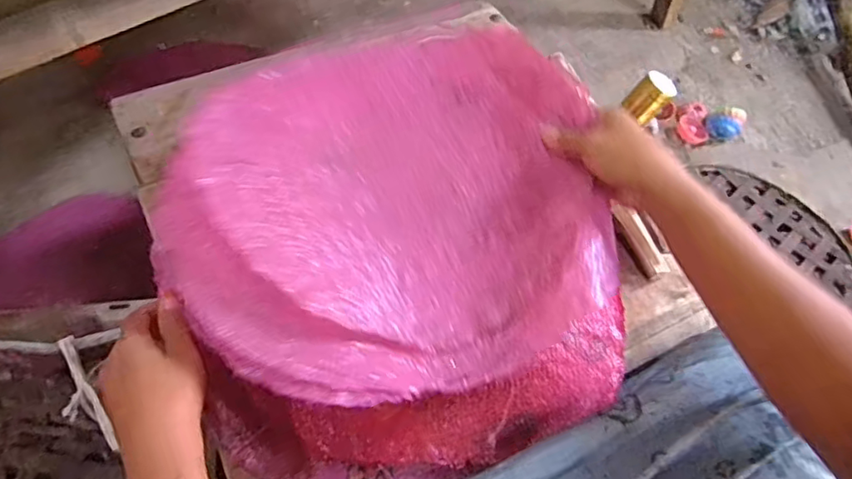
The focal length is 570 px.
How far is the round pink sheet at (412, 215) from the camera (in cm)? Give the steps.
Edge pixels: (151, 215), (612, 215)
Real size ≈ 39.6 cm
Size in pixels = 612 - 151 = 461 px
Depth = focal length × real size / size in pixels = 570 × 39.6 / 461 = 49.0 cm
